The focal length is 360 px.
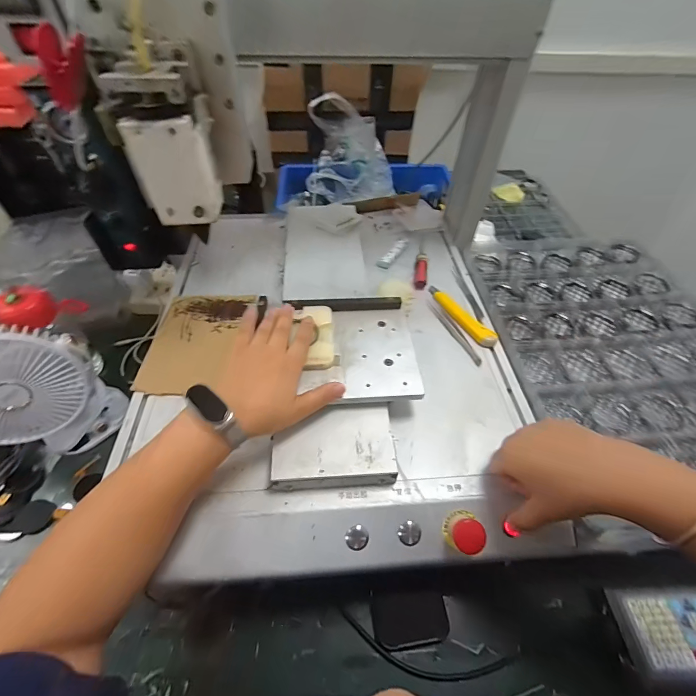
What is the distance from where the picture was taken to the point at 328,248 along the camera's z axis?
1.869 feet

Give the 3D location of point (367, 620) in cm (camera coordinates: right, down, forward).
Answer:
(2.2, 30.3, 39.9)

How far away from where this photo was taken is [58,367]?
440 mm

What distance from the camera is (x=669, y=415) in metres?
0.415

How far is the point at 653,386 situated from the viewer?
1.430 feet

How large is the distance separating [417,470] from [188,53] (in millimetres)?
440

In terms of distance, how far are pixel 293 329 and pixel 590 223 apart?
5.161ft

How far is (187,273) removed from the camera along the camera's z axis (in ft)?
1.835

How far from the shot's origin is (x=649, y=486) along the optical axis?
0.255 m

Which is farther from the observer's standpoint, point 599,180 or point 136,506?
point 599,180

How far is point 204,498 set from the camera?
0.346 m

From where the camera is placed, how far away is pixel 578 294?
55.0 cm

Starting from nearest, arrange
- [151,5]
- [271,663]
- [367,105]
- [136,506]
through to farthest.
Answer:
1. [136,506]
2. [151,5]
3. [271,663]
4. [367,105]

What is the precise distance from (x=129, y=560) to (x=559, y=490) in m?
0.344

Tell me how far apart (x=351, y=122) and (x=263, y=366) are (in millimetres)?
755

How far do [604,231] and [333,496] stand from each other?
162.0 cm

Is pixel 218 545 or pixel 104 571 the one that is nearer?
pixel 104 571

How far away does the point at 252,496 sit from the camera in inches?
13.57

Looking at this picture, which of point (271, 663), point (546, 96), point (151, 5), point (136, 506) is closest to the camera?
point (136, 506)

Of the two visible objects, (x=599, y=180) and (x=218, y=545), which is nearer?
(x=218, y=545)

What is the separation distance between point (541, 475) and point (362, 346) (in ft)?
0.703

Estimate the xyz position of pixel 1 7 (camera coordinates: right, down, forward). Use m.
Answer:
(-0.338, -0.333, 0.351)

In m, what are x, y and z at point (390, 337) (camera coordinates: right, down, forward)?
(0.050, -0.012, 0.427)
